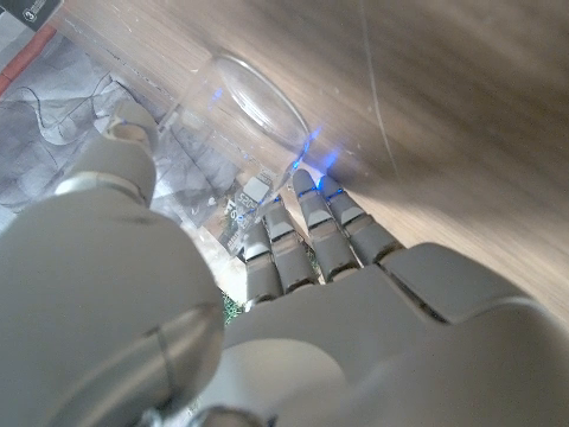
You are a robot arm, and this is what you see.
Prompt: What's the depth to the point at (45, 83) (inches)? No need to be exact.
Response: 28 in

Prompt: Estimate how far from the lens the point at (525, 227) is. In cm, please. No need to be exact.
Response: 8 cm

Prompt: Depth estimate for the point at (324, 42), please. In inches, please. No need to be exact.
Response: 3 in

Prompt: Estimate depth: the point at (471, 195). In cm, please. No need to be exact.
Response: 9 cm

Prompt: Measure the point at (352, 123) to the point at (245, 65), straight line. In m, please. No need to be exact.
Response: 0.06 m

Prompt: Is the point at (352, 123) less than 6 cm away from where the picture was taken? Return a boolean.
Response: false

